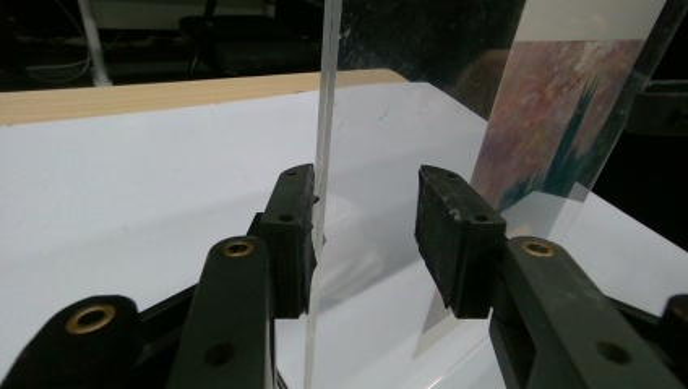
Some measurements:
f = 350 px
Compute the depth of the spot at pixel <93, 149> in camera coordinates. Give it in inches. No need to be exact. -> Roughly 13 inches.
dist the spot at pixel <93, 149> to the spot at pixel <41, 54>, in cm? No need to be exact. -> 168 centimetres or so.
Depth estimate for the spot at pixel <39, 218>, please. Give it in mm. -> 266 millimetres from the camera.
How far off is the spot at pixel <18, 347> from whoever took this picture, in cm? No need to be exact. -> 20 centimetres, roughly.
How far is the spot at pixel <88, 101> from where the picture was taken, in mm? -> The spot at pixel <88, 101> sits about 416 millimetres away.
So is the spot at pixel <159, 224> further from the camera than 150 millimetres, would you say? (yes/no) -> yes
